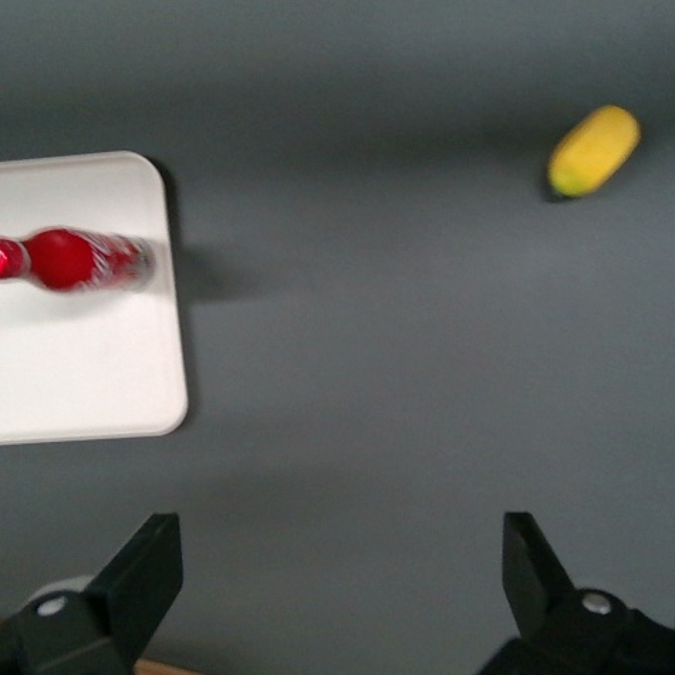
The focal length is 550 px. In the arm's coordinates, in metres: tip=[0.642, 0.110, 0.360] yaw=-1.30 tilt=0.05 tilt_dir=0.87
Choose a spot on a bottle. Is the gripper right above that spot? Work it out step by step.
Bottle: pixel (61, 259)
Spot straight below the gripper: (372, 355)
Offset right in the picture ≈ -0.216 m
Offset up in the picture ≈ 0.090 m
Picture right, in the arm's axes = (cos(yaw), sin(yaw)) = (cos(-1.30), sin(-1.30)) = (0.267, -0.964)
Picture up, in the arm's axes = (-sin(yaw), cos(yaw)) = (0.964, 0.267)
Move = offset right * picture right + offset up * picture up = -0.216 * (0.267, -0.964) + 0.090 * (0.964, 0.267) = (0.029, 0.232) m
Goal = tip + move = (0.642, 0.110) + (0.029, 0.232) = (0.671, 0.342) m
Distance to move = sqrt(0.029^2 + 0.232^2) = 0.234 m
Lined up (within 0.02 m)? 0.234 >= 0.02, so no
